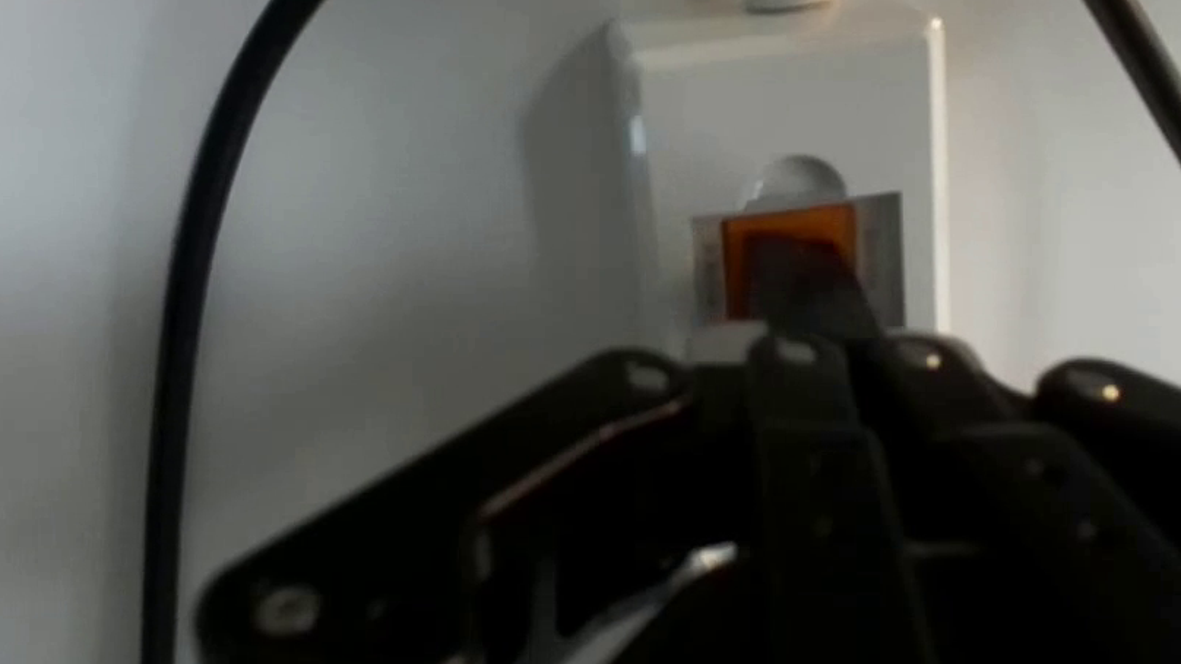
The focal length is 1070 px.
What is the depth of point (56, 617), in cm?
22.3
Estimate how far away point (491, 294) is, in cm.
20.6
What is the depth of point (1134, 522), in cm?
9.2
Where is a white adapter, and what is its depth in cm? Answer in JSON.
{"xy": [778, 103], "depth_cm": 16.1}
